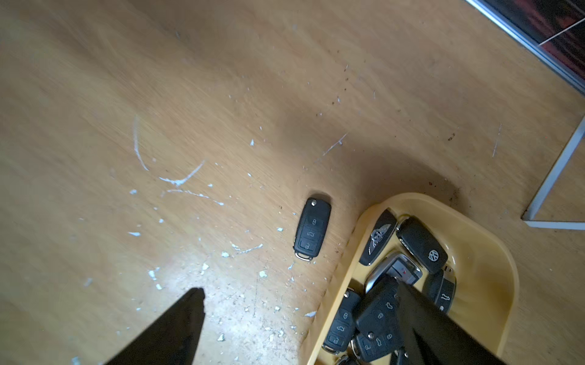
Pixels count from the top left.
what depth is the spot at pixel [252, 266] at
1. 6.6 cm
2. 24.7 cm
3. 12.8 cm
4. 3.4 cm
2.
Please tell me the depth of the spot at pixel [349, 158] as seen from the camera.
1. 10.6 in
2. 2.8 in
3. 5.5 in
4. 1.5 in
1.
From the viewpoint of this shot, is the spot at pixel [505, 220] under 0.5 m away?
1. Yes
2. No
1.
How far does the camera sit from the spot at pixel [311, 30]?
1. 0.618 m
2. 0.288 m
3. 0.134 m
2.
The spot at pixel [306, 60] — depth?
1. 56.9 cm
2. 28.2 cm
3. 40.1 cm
2.
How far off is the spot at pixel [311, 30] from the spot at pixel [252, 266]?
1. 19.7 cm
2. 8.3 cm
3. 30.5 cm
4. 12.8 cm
3.
